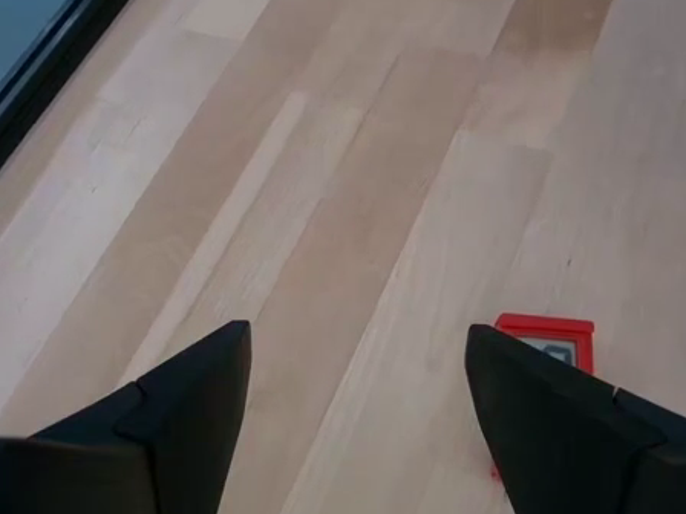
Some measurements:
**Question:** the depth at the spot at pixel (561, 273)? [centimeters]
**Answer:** 22.0 cm.

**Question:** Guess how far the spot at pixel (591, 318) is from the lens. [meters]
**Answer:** 0.211 m.

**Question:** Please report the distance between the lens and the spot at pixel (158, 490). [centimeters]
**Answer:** 5.9 cm.

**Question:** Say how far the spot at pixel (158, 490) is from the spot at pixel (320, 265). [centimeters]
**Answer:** 17.8 cm.

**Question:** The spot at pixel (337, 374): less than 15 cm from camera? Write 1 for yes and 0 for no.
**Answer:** 0

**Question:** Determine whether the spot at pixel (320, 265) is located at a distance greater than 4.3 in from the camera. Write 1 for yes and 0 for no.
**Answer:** 1

